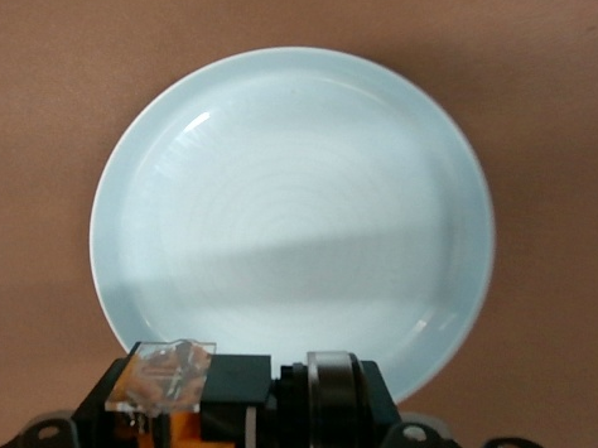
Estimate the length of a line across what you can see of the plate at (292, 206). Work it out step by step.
Real size ≈ 18.2 cm
Opposite edges: (102, 176), (492, 248)
Apparent size = √((492 − 102)² + (248 − 176)²) = 397 px
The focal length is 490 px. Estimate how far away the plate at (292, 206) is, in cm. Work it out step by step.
Depth = focal length × real size / apparent size = 490 × 18.2 / 397 = 22.5 cm
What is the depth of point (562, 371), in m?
0.264
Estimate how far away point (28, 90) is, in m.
0.228
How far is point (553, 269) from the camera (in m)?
0.251
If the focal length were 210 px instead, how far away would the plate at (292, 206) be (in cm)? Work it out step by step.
Depth = focal length × real size / apparent size = 210 × 18.2 / 397 = 9.6 cm
